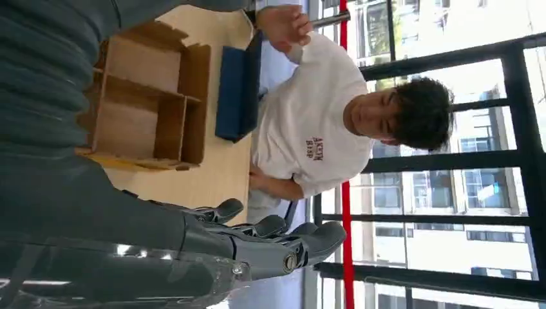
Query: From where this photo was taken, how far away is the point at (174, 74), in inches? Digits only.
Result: 17
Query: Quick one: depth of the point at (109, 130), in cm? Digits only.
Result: 36
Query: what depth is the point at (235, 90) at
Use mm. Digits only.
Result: 687
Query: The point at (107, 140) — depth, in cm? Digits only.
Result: 36
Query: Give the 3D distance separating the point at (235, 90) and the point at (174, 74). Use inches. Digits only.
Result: 10
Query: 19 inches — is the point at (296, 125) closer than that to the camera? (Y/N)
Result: N.
